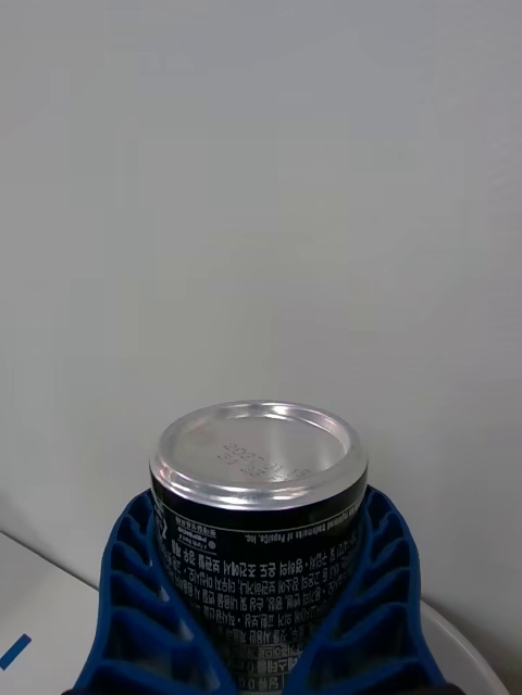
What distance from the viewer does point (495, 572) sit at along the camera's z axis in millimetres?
214

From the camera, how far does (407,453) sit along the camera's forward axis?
21.3 cm

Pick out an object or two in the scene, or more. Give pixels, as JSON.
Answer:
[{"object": "can", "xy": [259, 522]}]

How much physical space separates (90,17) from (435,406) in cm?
25.3

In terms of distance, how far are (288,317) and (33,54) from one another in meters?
0.207

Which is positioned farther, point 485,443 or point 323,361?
point 323,361

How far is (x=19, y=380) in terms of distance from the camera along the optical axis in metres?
0.409

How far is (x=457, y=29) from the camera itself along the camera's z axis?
0.464ft

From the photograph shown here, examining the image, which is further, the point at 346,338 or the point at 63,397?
the point at 63,397

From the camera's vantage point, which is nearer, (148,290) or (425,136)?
(425,136)

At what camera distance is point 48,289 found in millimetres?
319

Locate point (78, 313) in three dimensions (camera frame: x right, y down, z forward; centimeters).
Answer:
(-13.0, -2.7, 31.1)

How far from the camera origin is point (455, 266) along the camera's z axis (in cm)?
16.9

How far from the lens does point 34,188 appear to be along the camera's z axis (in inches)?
11.03

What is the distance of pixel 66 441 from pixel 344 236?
0.342 m

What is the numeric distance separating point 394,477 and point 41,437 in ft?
1.189

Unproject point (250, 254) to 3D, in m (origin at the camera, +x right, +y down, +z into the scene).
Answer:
(-0.003, -0.048, 0.216)

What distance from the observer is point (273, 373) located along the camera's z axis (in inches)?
9.41
